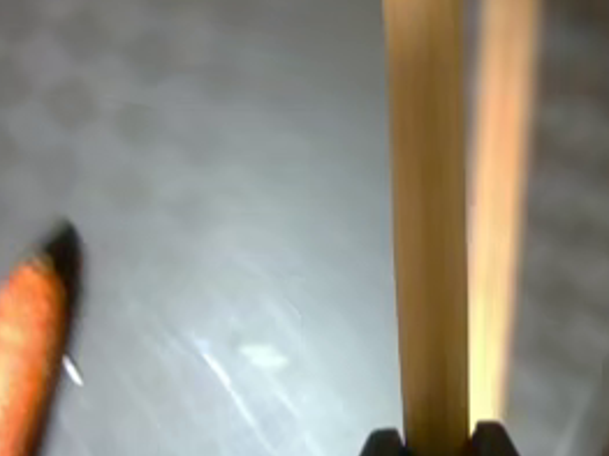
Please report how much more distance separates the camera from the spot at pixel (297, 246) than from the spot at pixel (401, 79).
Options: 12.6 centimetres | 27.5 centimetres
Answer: 12.6 centimetres
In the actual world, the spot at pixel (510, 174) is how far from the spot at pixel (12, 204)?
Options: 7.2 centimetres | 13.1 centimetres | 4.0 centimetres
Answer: 13.1 centimetres
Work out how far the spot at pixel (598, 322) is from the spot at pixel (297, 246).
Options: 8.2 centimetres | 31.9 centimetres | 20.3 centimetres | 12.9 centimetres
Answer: 8.2 centimetres
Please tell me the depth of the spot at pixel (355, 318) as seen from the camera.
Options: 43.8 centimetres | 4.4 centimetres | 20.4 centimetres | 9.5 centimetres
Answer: 20.4 centimetres
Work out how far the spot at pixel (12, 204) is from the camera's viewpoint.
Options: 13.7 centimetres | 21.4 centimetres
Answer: 21.4 centimetres
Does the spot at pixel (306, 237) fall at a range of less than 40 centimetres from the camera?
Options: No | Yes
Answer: Yes
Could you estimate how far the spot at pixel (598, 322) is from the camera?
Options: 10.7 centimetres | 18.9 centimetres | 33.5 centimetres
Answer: 18.9 centimetres
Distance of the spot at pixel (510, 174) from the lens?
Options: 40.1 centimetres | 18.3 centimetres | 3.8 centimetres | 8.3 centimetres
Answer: 18.3 centimetres
